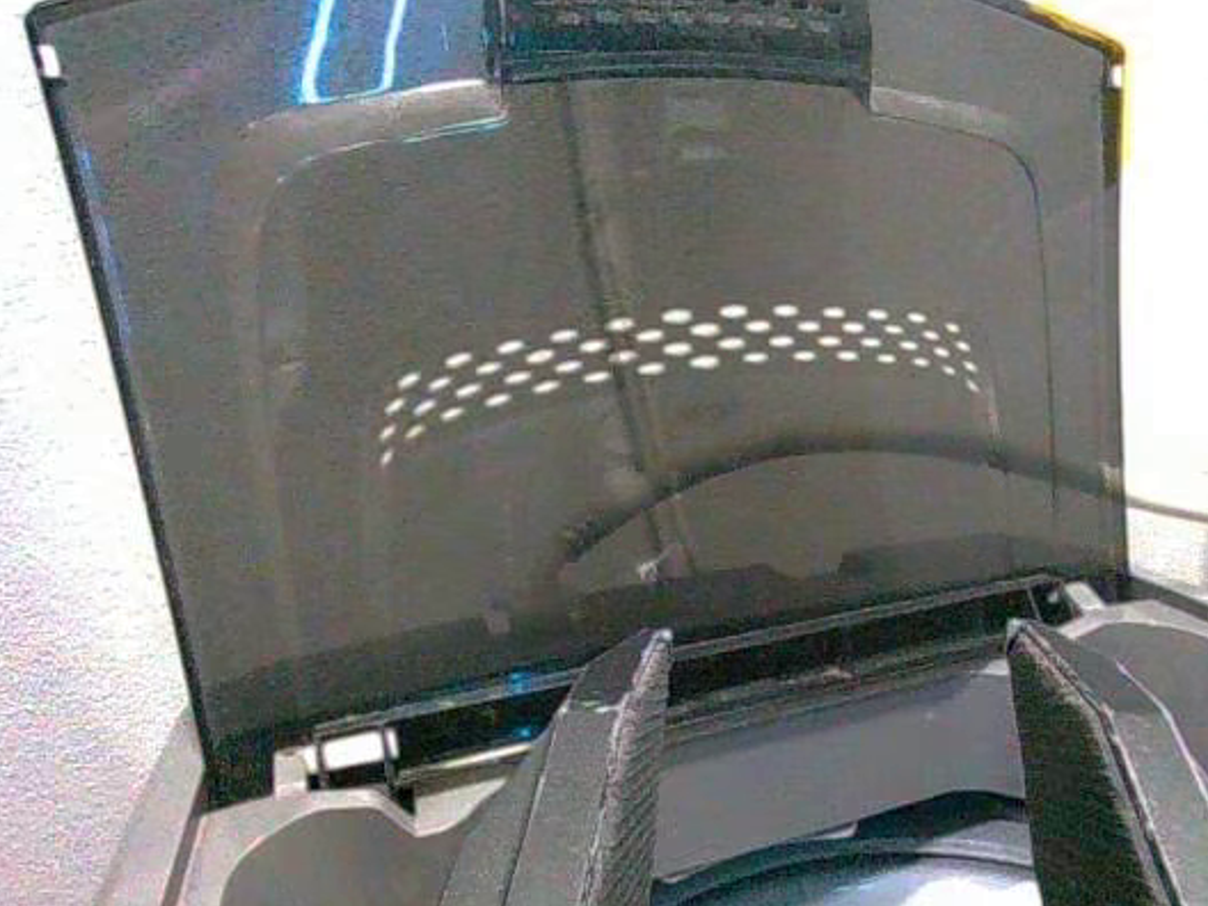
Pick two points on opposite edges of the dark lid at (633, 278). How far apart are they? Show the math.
Physical size ≈ 43.2 cm
Edge pixels: (123, 381), (1115, 182)
Apparent size = √((1115 - 123)² + (381 - 182)²) = 1012 px
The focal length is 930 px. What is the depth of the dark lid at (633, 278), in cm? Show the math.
Distance = focal length × physical size / apparent size = 930 × 43.2 / 1012 = 39.7 cm
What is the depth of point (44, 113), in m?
0.294
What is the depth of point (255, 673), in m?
0.347
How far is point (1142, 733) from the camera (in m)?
0.080
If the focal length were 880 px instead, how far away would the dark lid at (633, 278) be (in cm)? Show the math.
Distance = focal length × physical size / apparent size = 880 × 43.2 / 1012 = 37.6 cm
